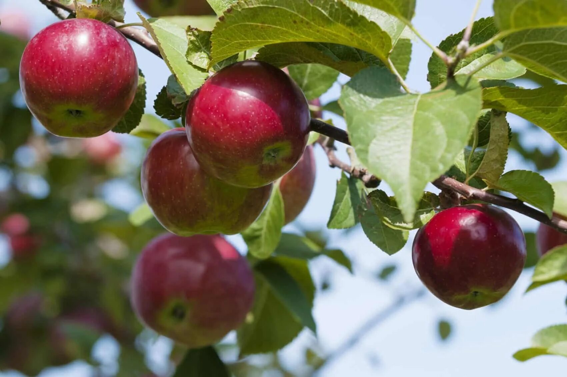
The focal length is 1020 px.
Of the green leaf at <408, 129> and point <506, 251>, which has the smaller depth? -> The green leaf at <408, 129>
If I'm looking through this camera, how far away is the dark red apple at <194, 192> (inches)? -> 25 inches
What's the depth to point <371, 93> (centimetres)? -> 51 centimetres
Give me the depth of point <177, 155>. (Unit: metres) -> 0.63 metres
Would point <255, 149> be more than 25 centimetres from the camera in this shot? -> Yes
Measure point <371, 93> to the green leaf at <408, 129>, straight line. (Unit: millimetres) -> 36 millimetres
